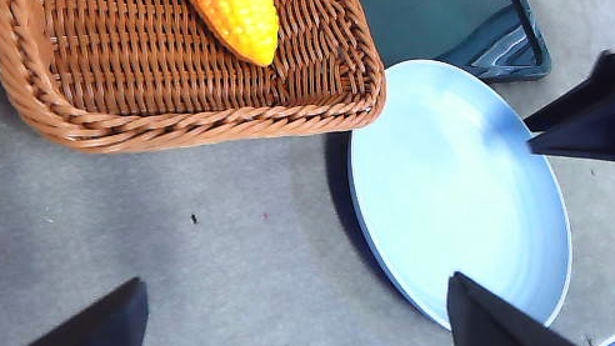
up or down in the picture so the gripper points at the brown wicker basket at pixel (16, 43)
Answer:
Move the hand up.
how much to nudge the hand left or right for the brown wicker basket at pixel (16, 43)
Answer in millimetres. A rough figure will do.
Answer:
It comes to 110 mm to the left.
the depth at the brown wicker basket at pixel (16, 43)? Answer in millimetres. A rough figure will do.
Answer:
That's 219 mm.
